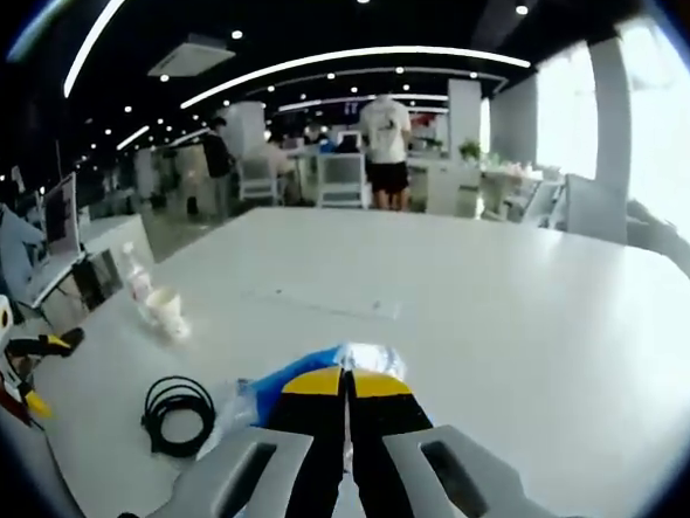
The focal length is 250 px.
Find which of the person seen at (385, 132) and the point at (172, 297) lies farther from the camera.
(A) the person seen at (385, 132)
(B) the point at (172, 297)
A
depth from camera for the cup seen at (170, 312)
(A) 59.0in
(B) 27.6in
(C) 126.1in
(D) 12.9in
D
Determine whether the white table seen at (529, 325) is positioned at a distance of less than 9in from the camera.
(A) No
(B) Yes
A
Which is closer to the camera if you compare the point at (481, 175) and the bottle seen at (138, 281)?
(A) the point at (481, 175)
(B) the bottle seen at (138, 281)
B
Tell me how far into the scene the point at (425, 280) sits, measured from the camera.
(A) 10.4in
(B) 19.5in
B
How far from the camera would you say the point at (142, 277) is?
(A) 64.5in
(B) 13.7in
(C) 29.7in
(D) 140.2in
B
